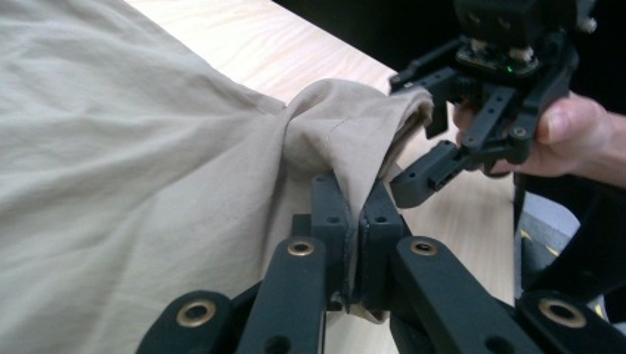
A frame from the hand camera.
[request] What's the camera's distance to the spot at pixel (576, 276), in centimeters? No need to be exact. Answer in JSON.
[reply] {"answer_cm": 41}
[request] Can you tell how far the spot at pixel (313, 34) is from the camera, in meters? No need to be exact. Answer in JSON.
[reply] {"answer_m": 0.49}
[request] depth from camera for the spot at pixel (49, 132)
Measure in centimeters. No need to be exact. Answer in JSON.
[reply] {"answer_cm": 21}
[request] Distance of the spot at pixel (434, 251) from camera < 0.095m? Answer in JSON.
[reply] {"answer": true}
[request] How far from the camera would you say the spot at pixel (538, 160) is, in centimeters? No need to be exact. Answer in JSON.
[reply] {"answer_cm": 24}
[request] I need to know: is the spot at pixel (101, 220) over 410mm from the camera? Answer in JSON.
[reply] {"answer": false}
